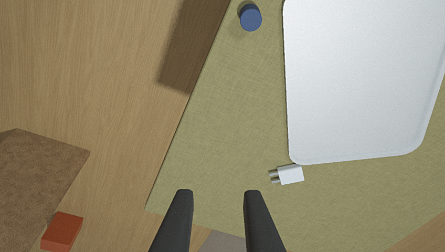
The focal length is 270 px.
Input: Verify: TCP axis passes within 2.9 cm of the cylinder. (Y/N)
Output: N
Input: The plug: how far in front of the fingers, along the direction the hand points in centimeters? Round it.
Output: 30 cm
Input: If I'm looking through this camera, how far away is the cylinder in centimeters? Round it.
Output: 35 cm
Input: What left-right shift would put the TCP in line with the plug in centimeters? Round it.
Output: 13 cm to the right
